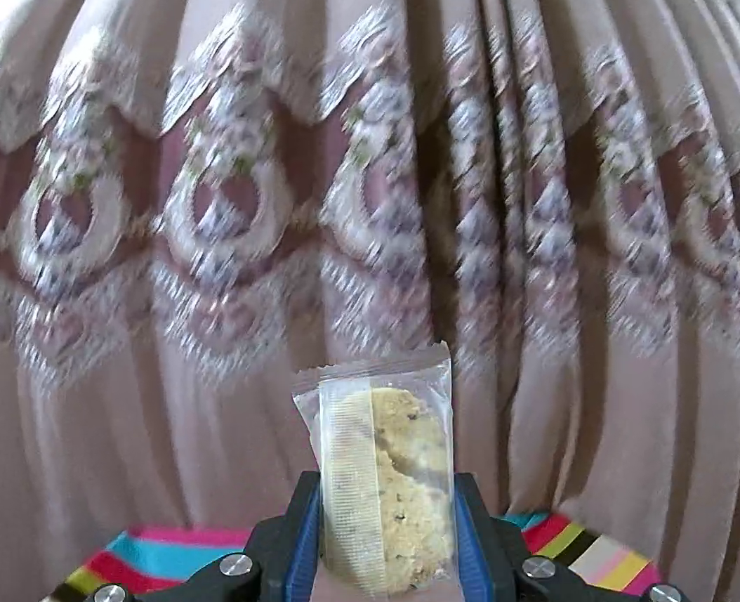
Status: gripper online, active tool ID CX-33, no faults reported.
Q1. Say the depth of the surface at <333, 428>. Spell it out.
A1. twelve centimetres

Q2. Estimate the camera's range to the pink patterned curtain at pixel <393, 202>. Spell it out.
A2. sixty-four centimetres

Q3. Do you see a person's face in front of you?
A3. No, there is no face in view.

Q4. is the surface at <637, 264> closer than 80 centimetres to the camera
A4. yes

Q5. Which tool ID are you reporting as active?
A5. The active tool ID is CX-33.

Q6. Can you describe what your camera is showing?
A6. A gripper with blue pads holds a pale yellow, biscuit-like item in a clear wrapper, with a floral-patterned curtain behind it and colourful striped fabric below.

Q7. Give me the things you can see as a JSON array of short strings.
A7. ["clear wrapper with a pale yellow biscuit-like item", "gripper fingers with blue pads", "curtain with floral pattern", "multicoloured striped fabric"]

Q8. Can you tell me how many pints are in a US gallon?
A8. There are 8 pints in a US gallon.

